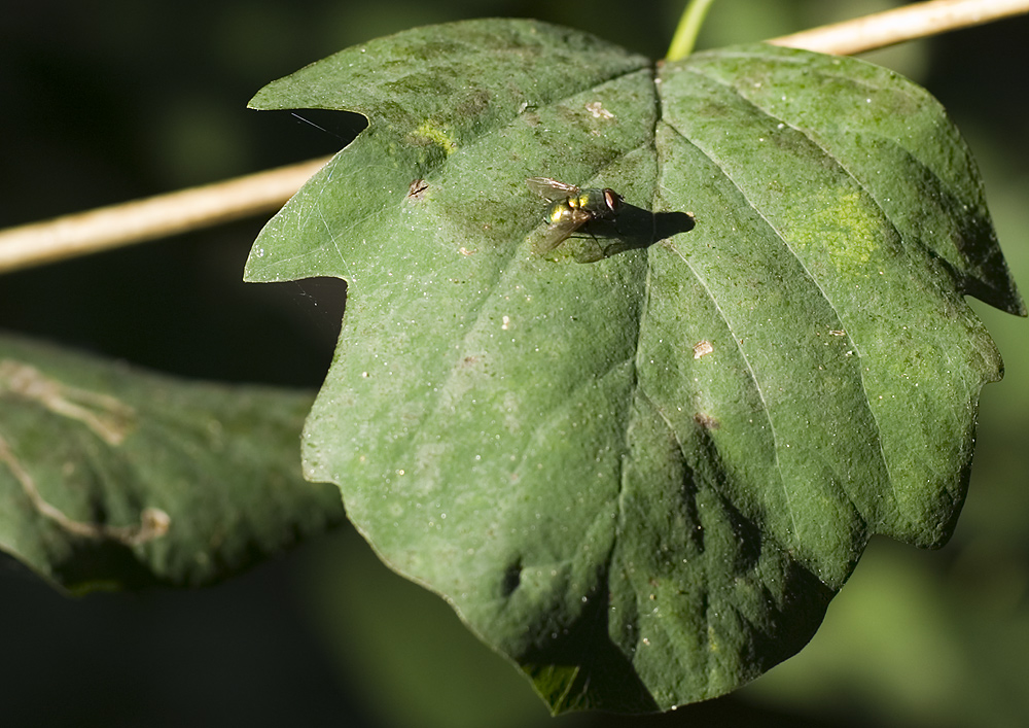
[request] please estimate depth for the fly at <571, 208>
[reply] 12.3 centimeters
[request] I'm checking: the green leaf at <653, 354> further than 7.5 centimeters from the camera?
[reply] Yes
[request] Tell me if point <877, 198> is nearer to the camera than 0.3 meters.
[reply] Yes
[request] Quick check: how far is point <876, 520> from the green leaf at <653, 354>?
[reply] 2.4 centimeters
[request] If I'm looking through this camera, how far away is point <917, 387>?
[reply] 12.3 centimeters
